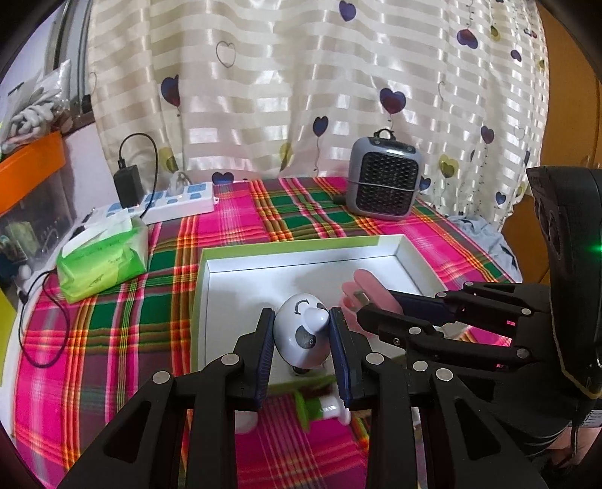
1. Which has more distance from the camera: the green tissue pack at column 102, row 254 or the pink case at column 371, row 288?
green tissue pack
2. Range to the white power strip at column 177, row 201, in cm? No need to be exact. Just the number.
33
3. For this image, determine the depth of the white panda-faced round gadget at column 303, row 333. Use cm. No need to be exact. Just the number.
11
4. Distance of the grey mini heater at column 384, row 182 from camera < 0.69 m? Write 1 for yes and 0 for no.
1
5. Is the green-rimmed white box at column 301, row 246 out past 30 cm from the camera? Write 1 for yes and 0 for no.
0
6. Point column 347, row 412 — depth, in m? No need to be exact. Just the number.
0.12
